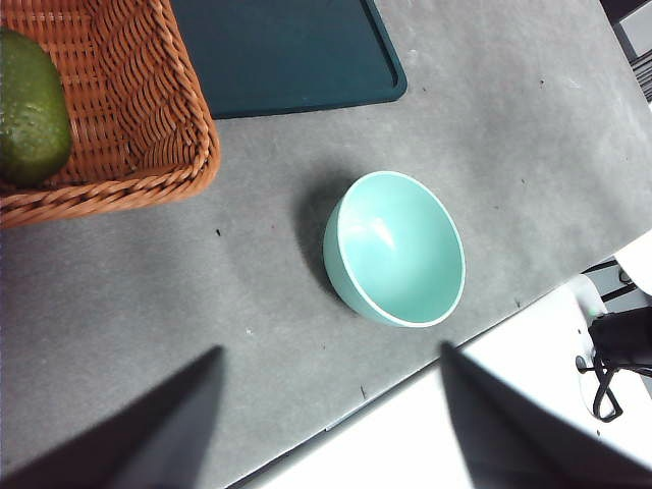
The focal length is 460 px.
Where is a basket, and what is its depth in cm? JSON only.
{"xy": [154, 113], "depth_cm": 28.5}
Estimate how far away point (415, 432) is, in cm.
35.9
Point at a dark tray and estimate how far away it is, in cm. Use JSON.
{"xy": [286, 52], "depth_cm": 40.8}
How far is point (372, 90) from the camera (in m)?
0.456
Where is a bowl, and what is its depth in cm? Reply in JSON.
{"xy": [396, 250], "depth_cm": 40.0}
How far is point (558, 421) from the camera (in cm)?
8.3
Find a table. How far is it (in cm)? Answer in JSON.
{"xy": [205, 276], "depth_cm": 30.7}
